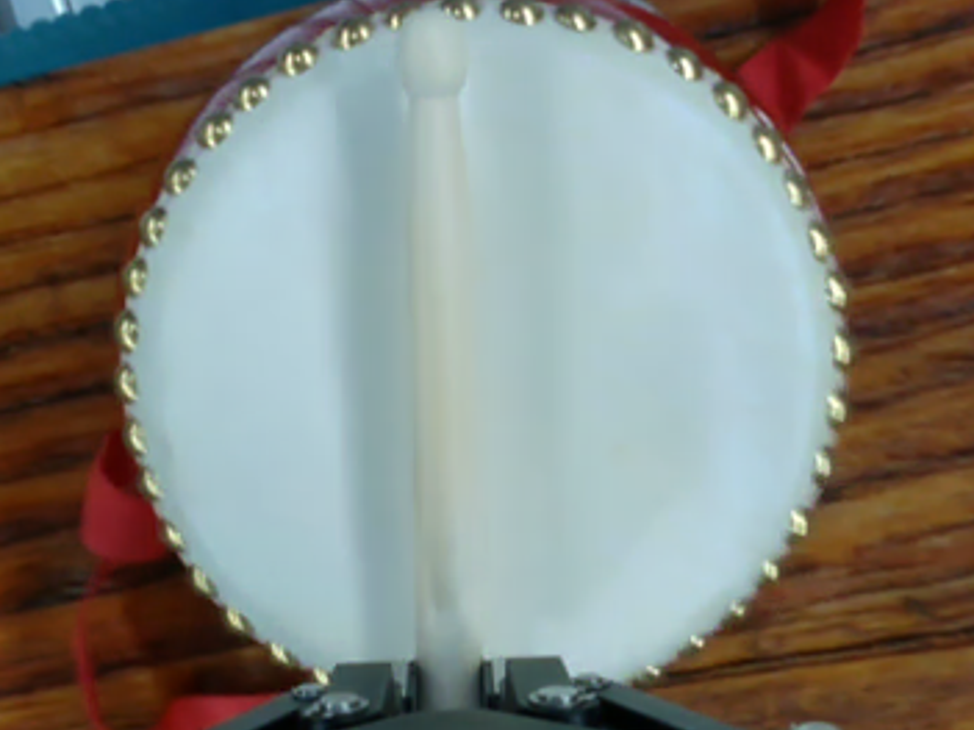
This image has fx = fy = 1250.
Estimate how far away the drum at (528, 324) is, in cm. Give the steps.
True size ≈ 16.0 cm
Endpoints: (123, 313), (842, 334)
Size in pixels = sqrt((842 - 123)^2 + (334 - 313)^2) = 719 px
Depth = focal length * true size / size in pixels = 1250 * 16.0 / 719 = 27.8 cm
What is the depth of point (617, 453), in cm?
28.1
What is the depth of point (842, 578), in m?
0.407
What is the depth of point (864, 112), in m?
0.382
